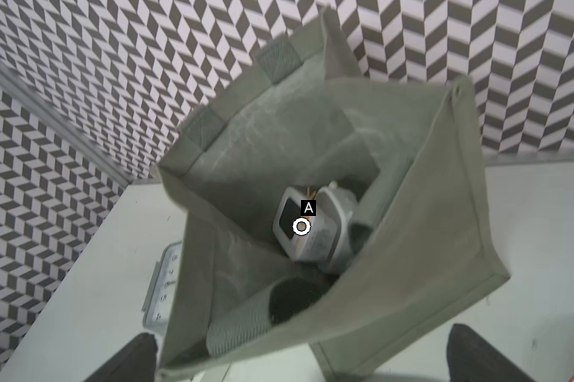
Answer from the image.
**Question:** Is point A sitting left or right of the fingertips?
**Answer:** right

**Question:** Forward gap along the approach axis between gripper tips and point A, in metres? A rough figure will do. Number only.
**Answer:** 0.22

